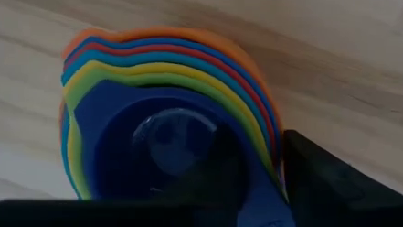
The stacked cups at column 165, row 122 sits 3.8 cm from the gripper's fingertips.
